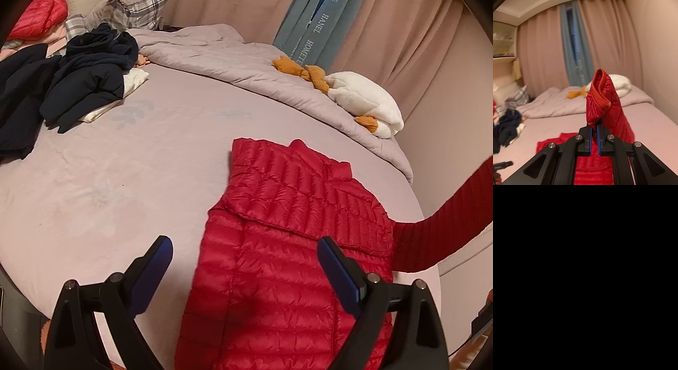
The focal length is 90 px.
viewer distance to the surface at [637, 44] (cm)	117.9
depth reading for the surface at [655, 109] (cm)	53.8
Euclidean the surface at [637, 44]–the surface at [607, 133] (cm)	165.8
depth reading for the surface at [550, 33] (cm)	124.9
the surface at [580, 151] depth value (cm)	6.1
the surface at [605, 107] range from camera (cm)	8.8
line length the surface at [550, 33] to the surface at [605, 107] (cm)	172.4
